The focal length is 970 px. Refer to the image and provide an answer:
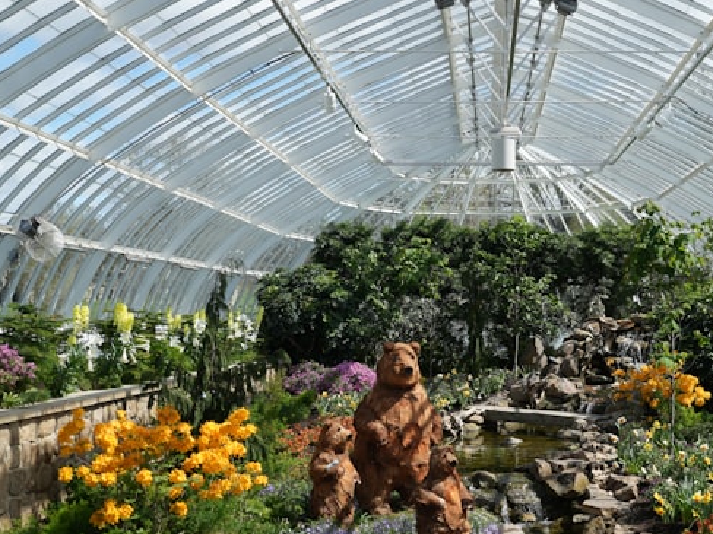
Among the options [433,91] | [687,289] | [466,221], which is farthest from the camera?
[466,221]

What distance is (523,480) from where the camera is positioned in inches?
433

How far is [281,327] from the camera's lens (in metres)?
17.7

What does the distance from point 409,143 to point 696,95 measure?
10.3m

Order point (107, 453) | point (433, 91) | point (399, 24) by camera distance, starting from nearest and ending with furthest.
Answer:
point (107, 453), point (399, 24), point (433, 91)

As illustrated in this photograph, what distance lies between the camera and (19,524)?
7.19 metres

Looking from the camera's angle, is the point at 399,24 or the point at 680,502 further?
the point at 399,24

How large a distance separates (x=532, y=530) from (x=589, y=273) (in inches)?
415

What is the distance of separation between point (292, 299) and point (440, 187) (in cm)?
1658

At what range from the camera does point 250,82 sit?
1808 centimetres

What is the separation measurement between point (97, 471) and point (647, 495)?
5.65 metres

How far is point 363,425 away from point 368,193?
24.5 meters

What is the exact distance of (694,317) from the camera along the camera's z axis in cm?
1449

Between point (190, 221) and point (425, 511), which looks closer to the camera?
point (425, 511)

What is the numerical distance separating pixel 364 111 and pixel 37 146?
817 cm

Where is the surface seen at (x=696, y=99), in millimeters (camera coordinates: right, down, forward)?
(6979, -3452, 19227)

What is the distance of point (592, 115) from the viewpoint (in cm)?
2367

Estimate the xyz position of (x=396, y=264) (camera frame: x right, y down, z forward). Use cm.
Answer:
(76, -4, 1795)

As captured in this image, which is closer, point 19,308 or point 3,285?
point 19,308

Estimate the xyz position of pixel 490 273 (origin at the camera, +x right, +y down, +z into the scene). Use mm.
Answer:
(2547, 125, 18198)

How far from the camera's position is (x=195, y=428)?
32.0 ft

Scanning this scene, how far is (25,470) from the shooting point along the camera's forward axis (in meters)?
7.46

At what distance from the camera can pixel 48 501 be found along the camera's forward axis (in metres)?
7.71
